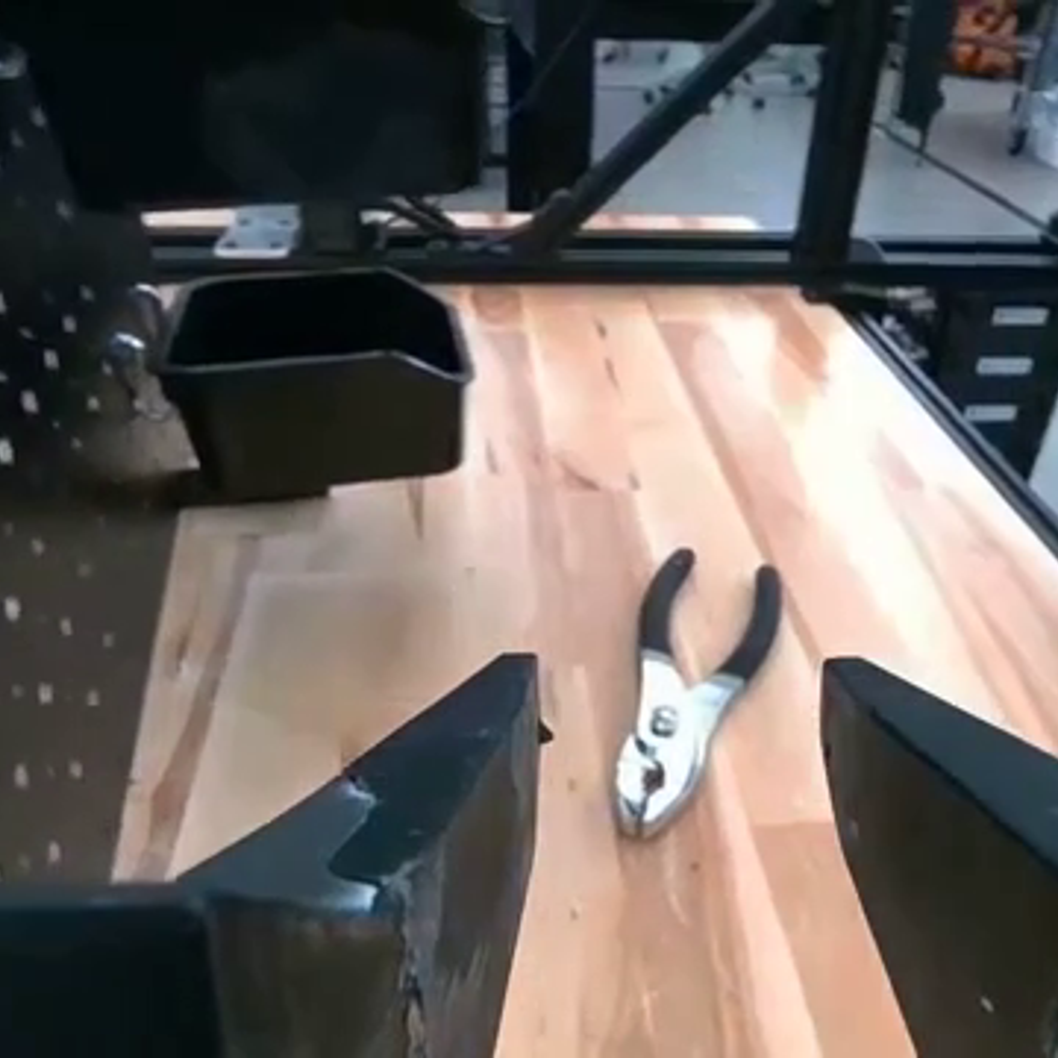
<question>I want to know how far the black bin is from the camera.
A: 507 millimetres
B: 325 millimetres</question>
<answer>B</answer>
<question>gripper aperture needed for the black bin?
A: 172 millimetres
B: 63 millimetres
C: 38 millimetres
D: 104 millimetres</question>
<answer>D</answer>
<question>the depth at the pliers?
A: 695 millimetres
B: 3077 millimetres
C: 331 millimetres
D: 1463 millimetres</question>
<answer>C</answer>
